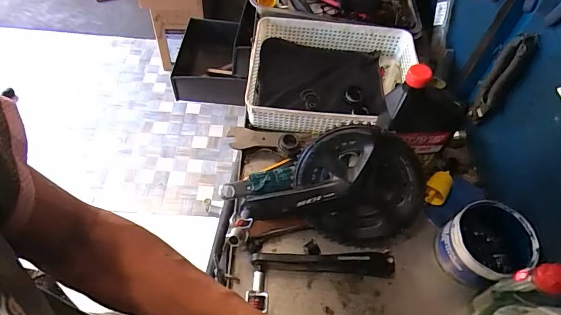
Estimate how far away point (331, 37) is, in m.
0.72
